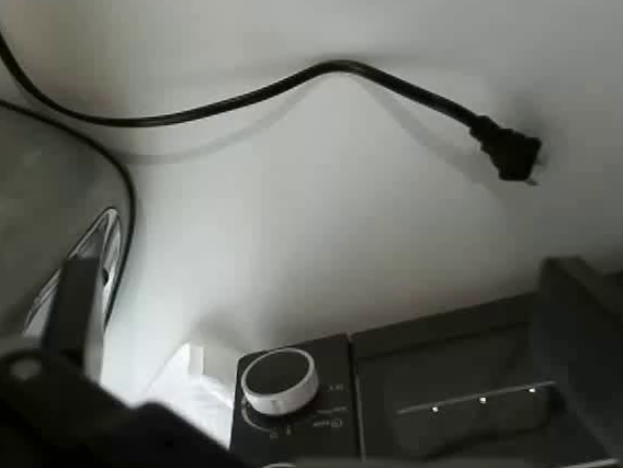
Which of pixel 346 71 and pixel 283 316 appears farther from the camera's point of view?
pixel 283 316

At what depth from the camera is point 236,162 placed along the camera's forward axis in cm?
45.5

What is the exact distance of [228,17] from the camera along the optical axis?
419mm

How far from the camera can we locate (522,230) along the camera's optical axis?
46.3 cm

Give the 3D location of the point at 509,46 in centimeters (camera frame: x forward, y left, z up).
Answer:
(41.9, -9.6, 9.3)

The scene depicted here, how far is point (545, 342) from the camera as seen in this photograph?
0.552 ft

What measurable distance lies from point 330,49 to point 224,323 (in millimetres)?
182

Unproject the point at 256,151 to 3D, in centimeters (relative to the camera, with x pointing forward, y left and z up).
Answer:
(45.1, 3.1, 4.6)

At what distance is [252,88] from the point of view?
0.435 m

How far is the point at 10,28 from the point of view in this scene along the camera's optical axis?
43.6 cm

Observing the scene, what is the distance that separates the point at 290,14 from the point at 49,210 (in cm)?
15.9

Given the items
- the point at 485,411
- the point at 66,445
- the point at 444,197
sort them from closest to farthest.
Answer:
the point at 66,445 < the point at 485,411 < the point at 444,197

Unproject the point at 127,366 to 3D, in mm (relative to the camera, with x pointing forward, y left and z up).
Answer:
(519, 120, -87)

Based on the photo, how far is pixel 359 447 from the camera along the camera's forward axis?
40.9cm

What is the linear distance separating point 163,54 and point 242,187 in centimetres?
8.8

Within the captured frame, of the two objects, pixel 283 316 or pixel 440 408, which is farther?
pixel 283 316

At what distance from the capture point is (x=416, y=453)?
395 millimetres

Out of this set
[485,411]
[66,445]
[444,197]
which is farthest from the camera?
[444,197]

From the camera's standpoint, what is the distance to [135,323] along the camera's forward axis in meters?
0.505

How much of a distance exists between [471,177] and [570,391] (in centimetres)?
30.0

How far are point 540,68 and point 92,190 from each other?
0.780 feet

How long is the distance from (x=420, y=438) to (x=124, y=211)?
0.657 ft
